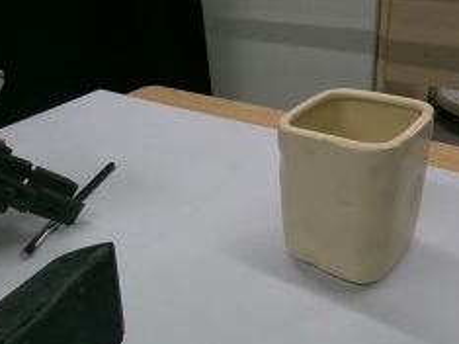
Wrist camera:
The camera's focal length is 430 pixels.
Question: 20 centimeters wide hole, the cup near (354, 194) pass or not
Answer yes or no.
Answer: Yes

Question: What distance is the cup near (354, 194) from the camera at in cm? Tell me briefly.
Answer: 24.3 centimeters, roughly.

